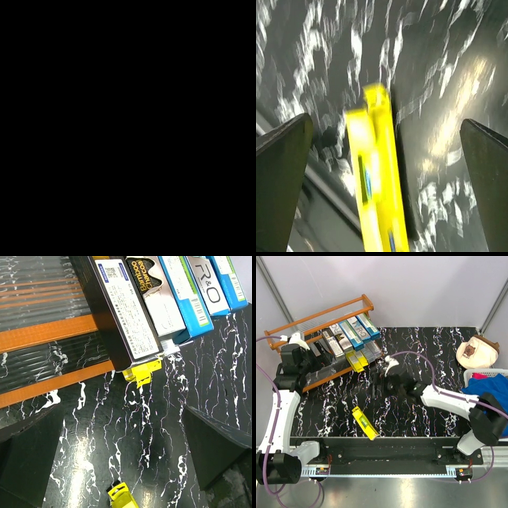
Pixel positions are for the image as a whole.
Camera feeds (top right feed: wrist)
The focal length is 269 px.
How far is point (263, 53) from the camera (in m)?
0.46
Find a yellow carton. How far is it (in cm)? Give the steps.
Pixel: (381, 177)
Endpoints: (352, 172), (397, 166)
Size in the image = sqrt((397 - 352)^2 + (172 - 166)^2) = 45 px
True size: about 5.1 cm
Distance = focal length * true size / size in the image = 269 * 5.1 / 45 = 30.5 cm
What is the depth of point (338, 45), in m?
0.35
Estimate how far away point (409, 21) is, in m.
0.29
